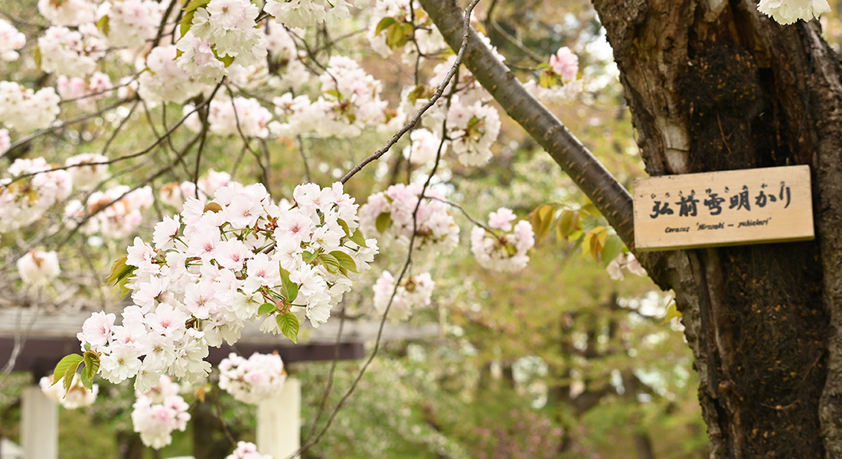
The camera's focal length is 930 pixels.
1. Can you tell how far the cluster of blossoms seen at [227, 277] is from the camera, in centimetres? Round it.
Maybe 90 cm.
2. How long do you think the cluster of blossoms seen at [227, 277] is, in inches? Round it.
I'd put the cluster of blossoms seen at [227, 277] at 12 in.
